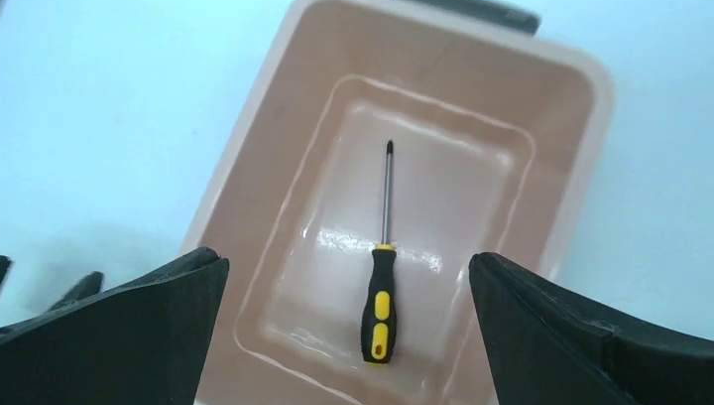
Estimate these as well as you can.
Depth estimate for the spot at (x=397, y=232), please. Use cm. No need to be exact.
Approximately 37 cm
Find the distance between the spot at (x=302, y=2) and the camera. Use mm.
Approximately 273 mm
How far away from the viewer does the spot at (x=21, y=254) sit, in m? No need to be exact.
Approximately 0.41 m
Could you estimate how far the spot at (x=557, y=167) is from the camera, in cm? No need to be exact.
Approximately 28 cm
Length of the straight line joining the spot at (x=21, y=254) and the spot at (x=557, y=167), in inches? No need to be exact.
Approximately 19 in
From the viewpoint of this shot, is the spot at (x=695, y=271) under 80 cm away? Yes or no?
Yes
